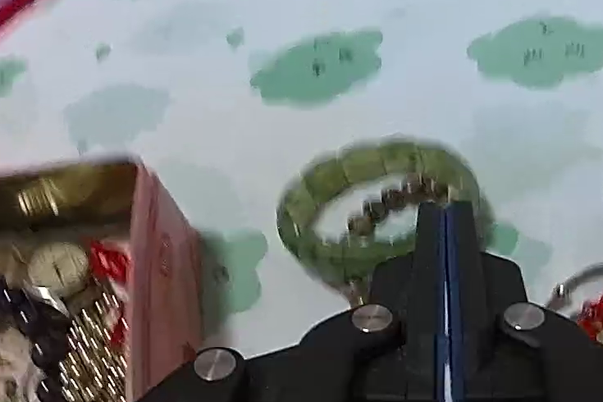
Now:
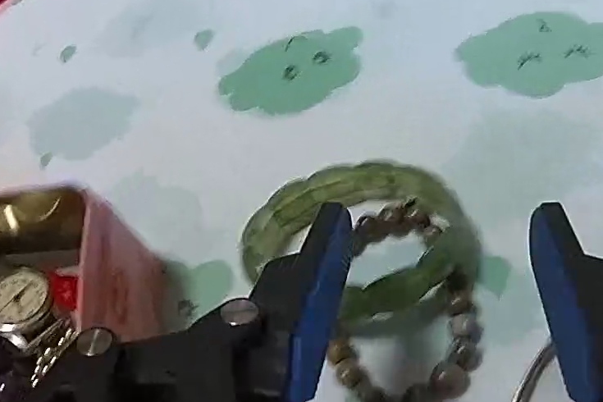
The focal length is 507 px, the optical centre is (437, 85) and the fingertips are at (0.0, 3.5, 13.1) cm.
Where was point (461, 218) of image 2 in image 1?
[475, 189]
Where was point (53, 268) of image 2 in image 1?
[93, 240]
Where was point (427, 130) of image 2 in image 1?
[443, 116]
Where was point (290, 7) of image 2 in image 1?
[314, 12]
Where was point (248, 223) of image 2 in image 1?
[282, 194]
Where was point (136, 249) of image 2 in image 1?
[180, 222]
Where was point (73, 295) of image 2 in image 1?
[114, 264]
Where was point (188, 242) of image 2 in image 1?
[222, 213]
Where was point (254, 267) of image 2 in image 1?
[288, 232]
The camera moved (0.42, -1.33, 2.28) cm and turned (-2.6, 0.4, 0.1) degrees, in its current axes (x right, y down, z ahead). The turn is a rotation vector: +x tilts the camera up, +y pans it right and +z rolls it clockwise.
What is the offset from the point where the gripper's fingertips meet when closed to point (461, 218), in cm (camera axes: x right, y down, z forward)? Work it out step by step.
Match in image 1: (475, 189)
Lens distortion: small
With the camera's turn undone = (475, 189) rotated by (2.6, -0.4, -0.1) degrees = (471, 165)
Disparity in y = 165 - 218 = -53 px
Pixels from centre = 165 - 85 = 80 px
Depth = (focal length * move down - pixels from centre * move ahead) / disparity = (507 * (-1.33) - 80 * 2.28) / (-53) = (-674.31 - 182.4) / (-53) = -856.71 / (-53) = 16.2 cm
Right of the camera = (x - centre x) * depth / focal length = (461 - 437) * 16.2 / 507 = 0.8 cm
Down from the camera = (y - centre y) * depth / focal length = (218 - 85) * 16.2 / 507 = 4.2 cm
Offset = (right, down, depth) - fingertips = (0.8, 4.2, 16.2) - (0.0, 3.5, 13.1) = (0.8, 0.7, 3.1) cm
Between the fingers? no
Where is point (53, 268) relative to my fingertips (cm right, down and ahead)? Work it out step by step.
Match in image 1: (93, 240)
Lens distortion: too large to triangulate
Depth ≈ 14.1 cm
Right of the camera ≈ -14.5 cm
Down from the camera ≈ 6.9 cm
Offset = (right, down, depth) - fingertips = (-14.5, 6.9, 14.1) - (0.0, 3.5, 13.1) = (-14.5, 3.4, 1.0) cm
Between the fingers? no
